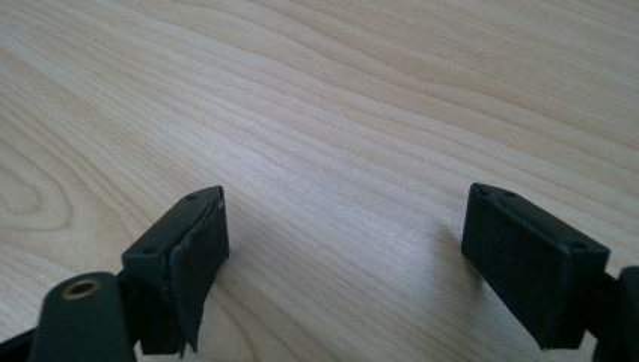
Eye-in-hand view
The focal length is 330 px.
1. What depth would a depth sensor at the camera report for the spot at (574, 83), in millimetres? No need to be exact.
138 mm
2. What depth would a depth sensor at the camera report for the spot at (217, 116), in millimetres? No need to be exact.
129 mm
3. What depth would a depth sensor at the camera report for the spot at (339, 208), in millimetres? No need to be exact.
111 mm
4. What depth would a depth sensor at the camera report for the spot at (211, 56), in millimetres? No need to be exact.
144 mm
